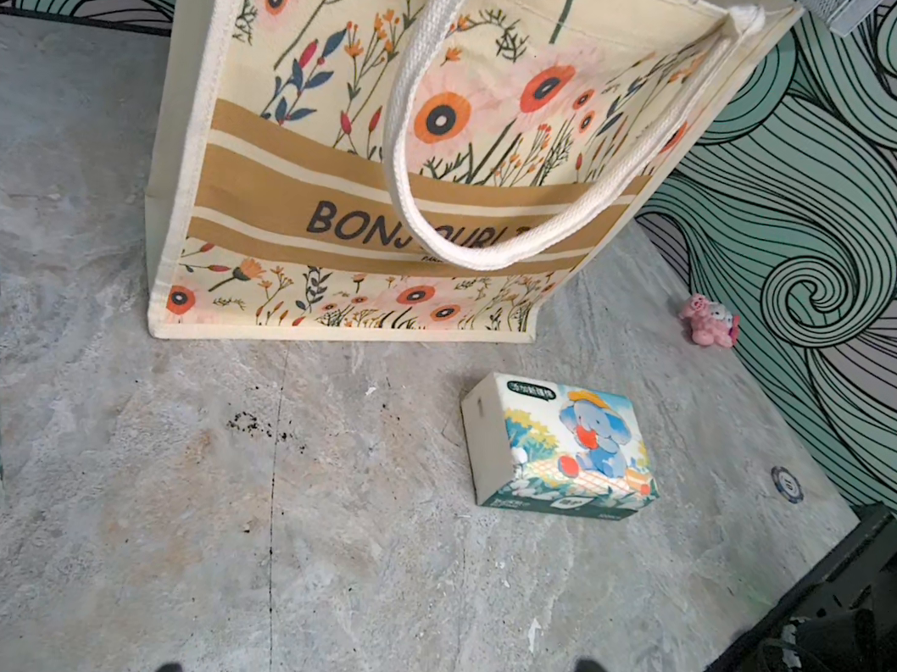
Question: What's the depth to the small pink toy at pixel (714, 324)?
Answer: 69 centimeters.

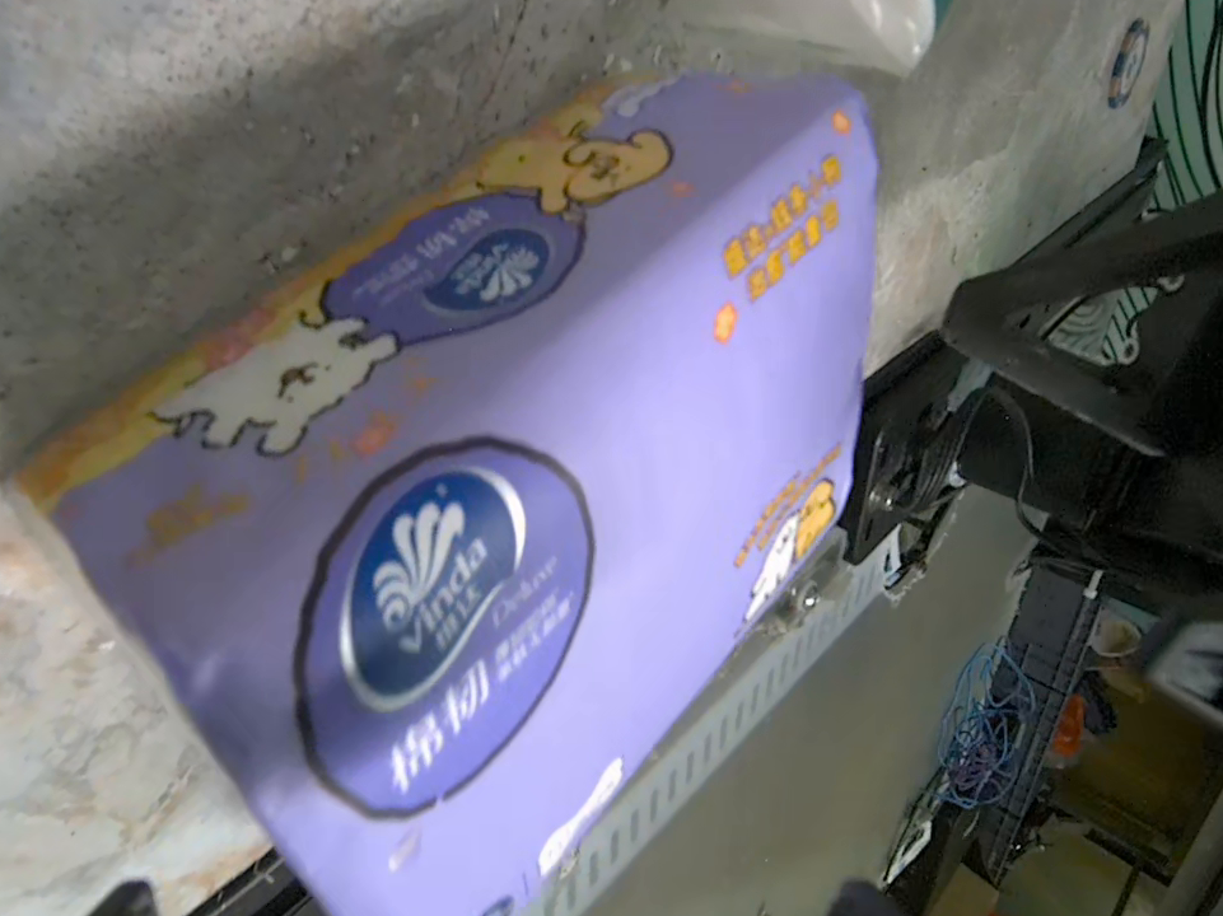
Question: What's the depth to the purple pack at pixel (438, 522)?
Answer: 10 centimeters.

